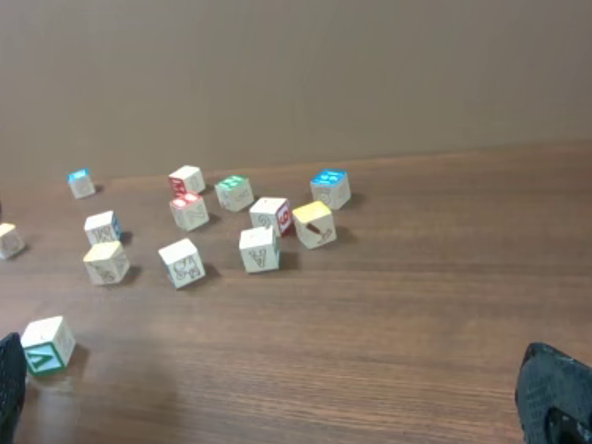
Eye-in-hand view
Test item: indicate whether the small wooden cube at (180, 257) is located left or right of the gripper.
A: left
B: right
Answer: A: left
The small wooden cube at (180, 257): still ahead of the fingertips after they advance 80 cm in the direction they face?
A: No
B: Yes
Answer: A: No
